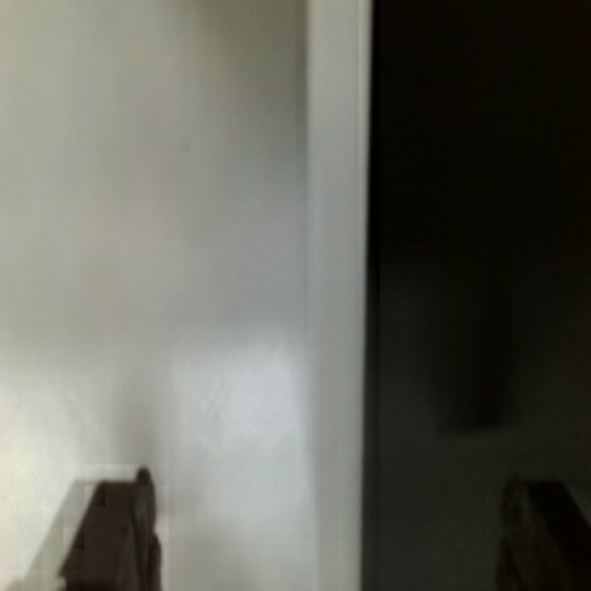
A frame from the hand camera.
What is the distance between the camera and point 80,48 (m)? 0.082m
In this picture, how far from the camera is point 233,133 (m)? 0.087m
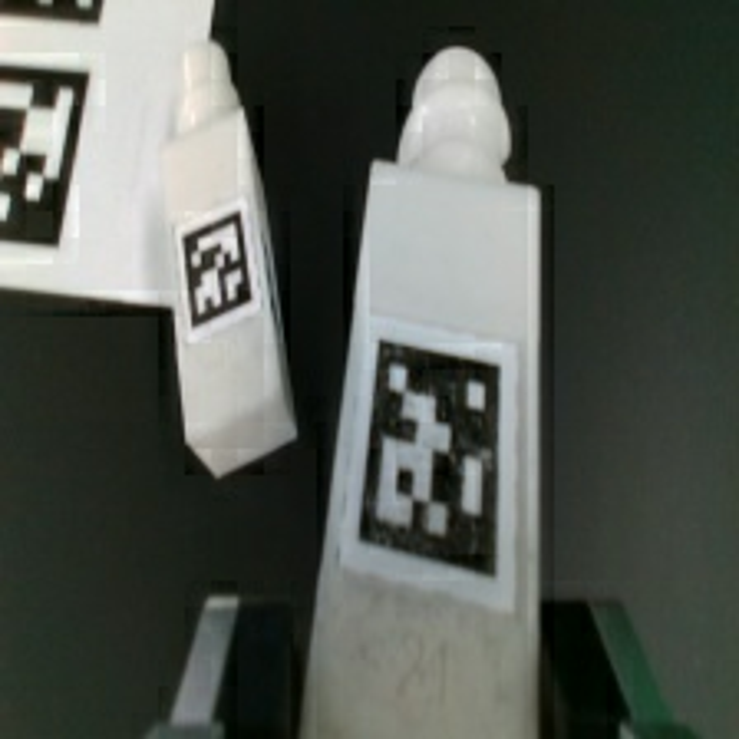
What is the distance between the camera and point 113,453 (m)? 0.190m
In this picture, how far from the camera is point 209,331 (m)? 0.167m
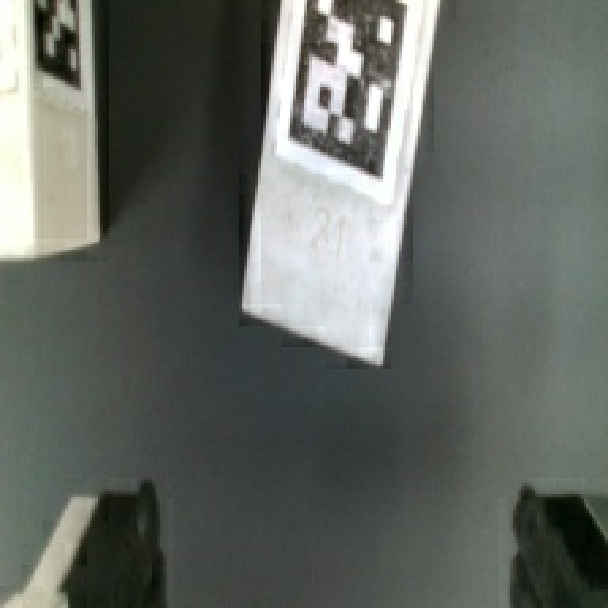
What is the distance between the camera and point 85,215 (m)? 0.105m
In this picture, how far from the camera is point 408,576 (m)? 0.128m
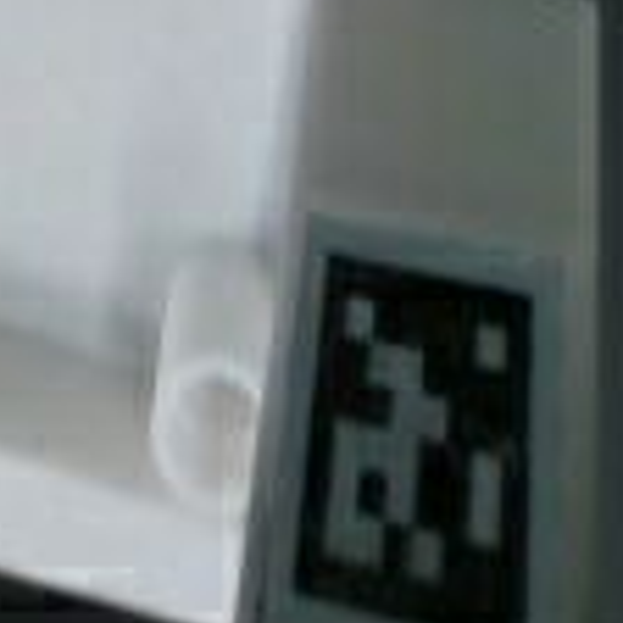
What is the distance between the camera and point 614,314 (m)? 0.241m
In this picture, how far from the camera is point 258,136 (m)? 0.218m
